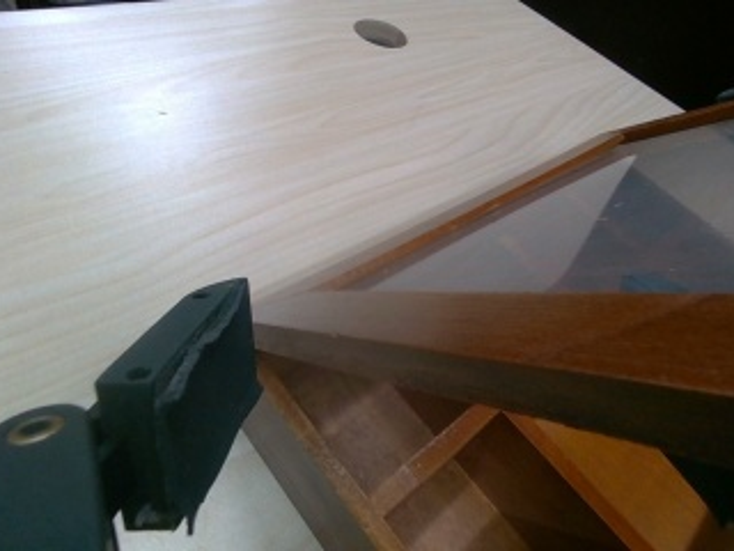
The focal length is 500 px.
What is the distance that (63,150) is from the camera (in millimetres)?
272

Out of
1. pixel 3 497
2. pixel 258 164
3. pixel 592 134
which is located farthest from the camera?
pixel 592 134

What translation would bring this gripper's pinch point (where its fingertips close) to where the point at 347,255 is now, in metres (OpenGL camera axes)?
(-0.024, 0.018, -0.157)

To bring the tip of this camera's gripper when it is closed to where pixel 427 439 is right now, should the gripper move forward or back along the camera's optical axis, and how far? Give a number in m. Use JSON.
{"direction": "forward", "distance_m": 0.098}

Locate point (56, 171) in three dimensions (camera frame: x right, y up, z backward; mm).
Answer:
(-160, 54, -262)

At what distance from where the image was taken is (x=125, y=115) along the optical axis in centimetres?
30.1

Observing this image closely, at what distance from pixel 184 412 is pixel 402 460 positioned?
14.7 cm

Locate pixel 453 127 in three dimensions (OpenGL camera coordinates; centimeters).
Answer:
(6.6, 11.3, -37.8)

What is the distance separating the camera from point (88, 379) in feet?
0.65

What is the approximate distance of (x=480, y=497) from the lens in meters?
0.20

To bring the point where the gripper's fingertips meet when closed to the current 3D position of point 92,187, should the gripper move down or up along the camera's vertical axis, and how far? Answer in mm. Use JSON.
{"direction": "up", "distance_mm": 53}

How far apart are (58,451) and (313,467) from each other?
0.311 ft

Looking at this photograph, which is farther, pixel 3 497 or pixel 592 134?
pixel 592 134

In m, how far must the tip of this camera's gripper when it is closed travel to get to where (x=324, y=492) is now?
0.07

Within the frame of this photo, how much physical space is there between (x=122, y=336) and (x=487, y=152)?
27.2cm

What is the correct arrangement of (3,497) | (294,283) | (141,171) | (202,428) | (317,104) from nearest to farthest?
(3,497) < (202,428) < (294,283) < (141,171) < (317,104)

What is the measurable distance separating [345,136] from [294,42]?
121mm

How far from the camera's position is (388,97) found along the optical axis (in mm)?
382

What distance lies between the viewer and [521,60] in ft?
1.59

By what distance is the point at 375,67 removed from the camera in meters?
0.41

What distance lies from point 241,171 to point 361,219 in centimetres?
7.5

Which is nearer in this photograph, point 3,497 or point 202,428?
point 3,497

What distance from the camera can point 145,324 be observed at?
0.720ft

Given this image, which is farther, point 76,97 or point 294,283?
point 76,97

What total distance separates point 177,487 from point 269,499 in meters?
0.12

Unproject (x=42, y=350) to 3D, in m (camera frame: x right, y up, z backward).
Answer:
(-0.130, -0.030, -0.203)

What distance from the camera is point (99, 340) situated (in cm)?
21.0
